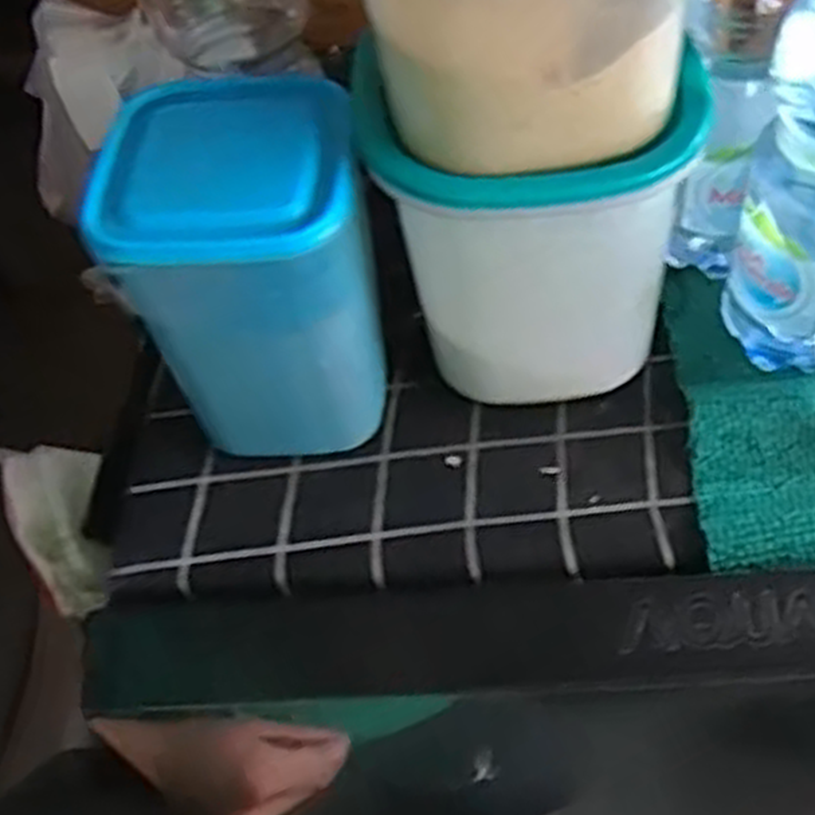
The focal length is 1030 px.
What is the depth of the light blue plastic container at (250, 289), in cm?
45.1
